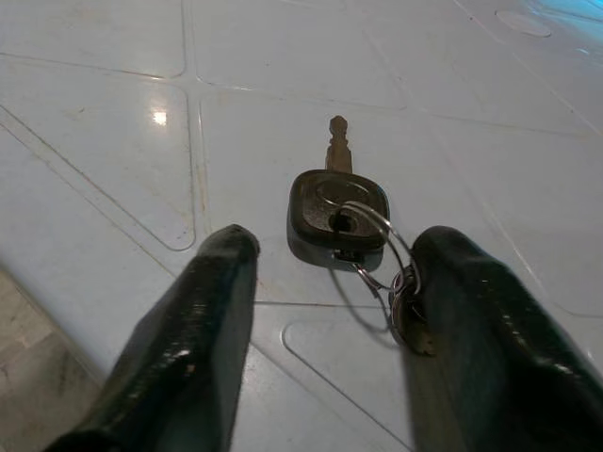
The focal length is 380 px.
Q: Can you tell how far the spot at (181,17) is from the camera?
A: 8.1 inches.
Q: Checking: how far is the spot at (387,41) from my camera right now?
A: 9.5 inches.
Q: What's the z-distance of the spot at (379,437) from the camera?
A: 3.4 inches.
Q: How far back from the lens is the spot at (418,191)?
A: 5.8 inches.
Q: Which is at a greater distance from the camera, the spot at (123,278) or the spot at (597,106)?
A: The spot at (597,106).
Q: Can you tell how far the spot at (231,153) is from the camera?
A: 5.6 inches.
